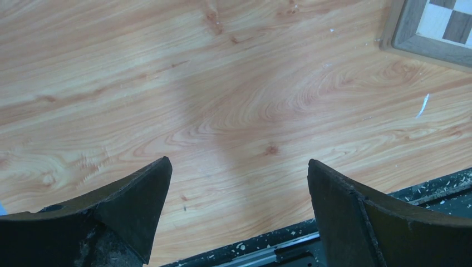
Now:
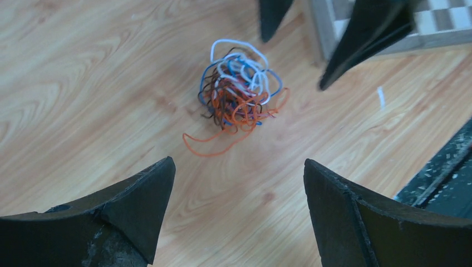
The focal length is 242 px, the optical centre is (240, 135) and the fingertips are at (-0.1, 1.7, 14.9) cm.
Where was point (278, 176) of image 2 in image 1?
[289, 135]
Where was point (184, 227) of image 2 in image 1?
[189, 145]
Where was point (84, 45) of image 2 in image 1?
out of view
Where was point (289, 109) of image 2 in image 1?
[330, 79]
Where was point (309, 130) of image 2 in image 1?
[338, 107]
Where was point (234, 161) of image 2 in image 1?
[257, 105]
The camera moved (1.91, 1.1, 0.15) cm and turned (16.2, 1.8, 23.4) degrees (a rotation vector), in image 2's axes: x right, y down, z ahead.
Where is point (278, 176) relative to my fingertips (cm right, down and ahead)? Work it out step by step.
Same point in image 1: (289, 135)
Lens distortion: small
Corrected for the turn = (289, 135) rotated by (-16.2, -1.8, -23.4) degrees = (293, 184)
Shift in x = 293 - 278 = 15 px
Pixels from centre = 293 - 240 = 53 px
Depth = (focal length * move right - pixels from centre * move ahead) / shift = (242 * 1.91 - 53 * 0.15) / 15 = (462.22 - 7.95) / 15 = 454.27 / 15 = 30.3 cm
Right of the camera = (x - centre x) * depth / focal length = (278 - 240) * 30.3 / 242 = 4.8 cm
Down from the camera = (y - centre y) * depth / focal length = (176 - 135) * 30.3 / 242 = 5.1 cm
Offset = (right, down, depth) - fingertips = (4.8, 5.1, 30.3) - (-0.1, 1.7, 14.9) = (4.9, 3.4, 15.4) cm
Between the fingers? no
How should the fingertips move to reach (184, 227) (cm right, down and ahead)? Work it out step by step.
Same point in image 1: (189, 145)
Lens distortion: small
Corrected for the turn = (189, 145) rotated by (-16.2, -1.8, -23.4) degrees = (201, 238)
Shift in x = 201 - 184 = 17 px
Pixels from centre = 201 - 240 = -39 px
Depth = (focal length * move right - pixels from centre * move ahead) / shift = (242 * 1.91 - (-39) * 0.15) / 17 = (462.22 - (-5.85)) / 17 = 468.07 / 17 = 27.5 cm
Right of the camera = (x - centre x) * depth / focal length = (184 - 240) * 27.5 / 242 = -6.4 cm
Down from the camera = (y - centre y) * depth / focal length = (227 - 135) * 27.5 / 242 = 10.5 cm
Offset = (right, down, depth) - fingertips = (-6.4, 10.5, 27.5) - (-0.1, 1.7, 14.9) = (-6.3, 8.8, 12.6) cm
Between the fingers? no
